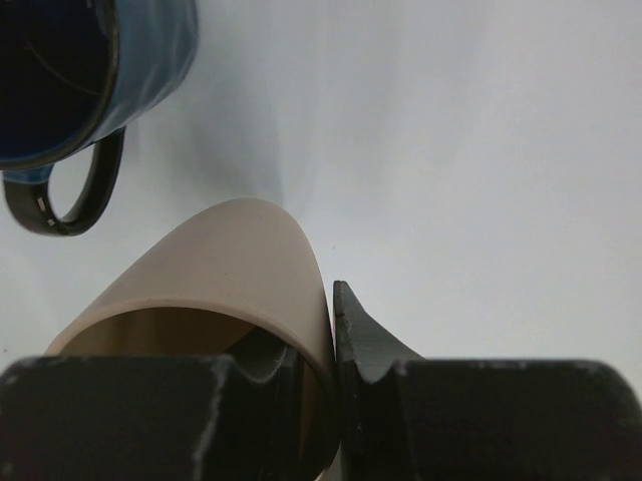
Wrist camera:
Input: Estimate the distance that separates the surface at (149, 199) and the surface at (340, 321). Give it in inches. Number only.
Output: 6.0
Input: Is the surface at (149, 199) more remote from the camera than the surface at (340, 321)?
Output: yes
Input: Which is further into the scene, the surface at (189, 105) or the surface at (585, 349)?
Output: surface at (585, 349)
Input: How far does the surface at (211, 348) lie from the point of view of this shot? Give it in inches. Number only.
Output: 6.3
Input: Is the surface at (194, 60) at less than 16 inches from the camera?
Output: yes
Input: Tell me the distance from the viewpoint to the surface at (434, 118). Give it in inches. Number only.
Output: 7.4
